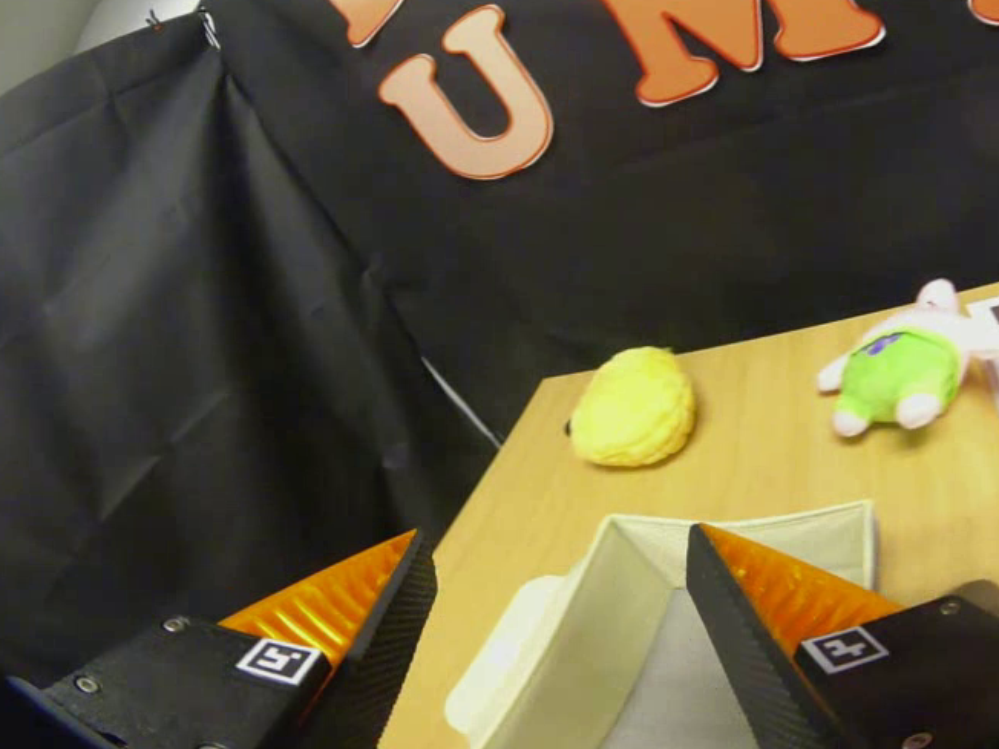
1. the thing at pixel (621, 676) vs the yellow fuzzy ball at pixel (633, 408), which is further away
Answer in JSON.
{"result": "yellow fuzzy ball"}
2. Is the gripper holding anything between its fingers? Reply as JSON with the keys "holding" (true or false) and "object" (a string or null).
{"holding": false, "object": null}
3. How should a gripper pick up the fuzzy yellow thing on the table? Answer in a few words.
Squeeze gently around its sides
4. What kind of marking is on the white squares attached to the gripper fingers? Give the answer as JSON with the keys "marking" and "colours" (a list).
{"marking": "square, blocky code-like tags", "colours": ["black", "white"]}
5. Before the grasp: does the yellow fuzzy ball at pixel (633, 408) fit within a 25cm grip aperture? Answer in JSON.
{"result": true}
